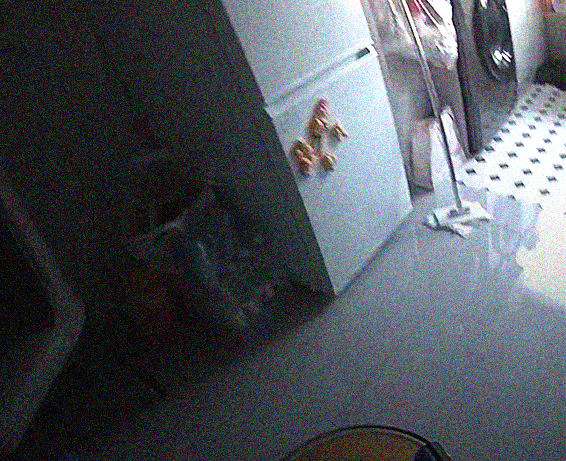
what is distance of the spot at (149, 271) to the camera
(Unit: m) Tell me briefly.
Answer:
1.16 meters.
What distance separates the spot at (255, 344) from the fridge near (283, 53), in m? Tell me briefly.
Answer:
I'd say 0.74 meters.
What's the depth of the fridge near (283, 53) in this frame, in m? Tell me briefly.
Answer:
The camera is 0.89 meters from the fridge near (283, 53).
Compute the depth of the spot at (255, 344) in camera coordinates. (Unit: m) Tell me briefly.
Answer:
It's about 1.15 meters away.
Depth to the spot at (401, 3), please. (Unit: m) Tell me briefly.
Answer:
About 1.14 meters from the camera.
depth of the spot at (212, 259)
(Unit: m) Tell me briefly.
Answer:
Close to 1.07 meters.
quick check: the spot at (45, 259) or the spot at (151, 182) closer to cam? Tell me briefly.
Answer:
It looks like the spot at (45, 259) is nearer.
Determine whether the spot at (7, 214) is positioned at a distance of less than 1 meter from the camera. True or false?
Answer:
true
